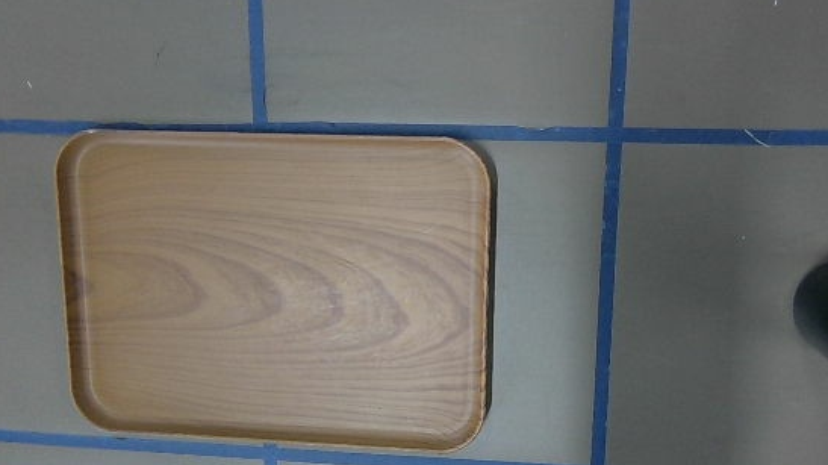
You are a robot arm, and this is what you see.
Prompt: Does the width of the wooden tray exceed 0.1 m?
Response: yes

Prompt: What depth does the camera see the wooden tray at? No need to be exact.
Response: Around 0.50 m.

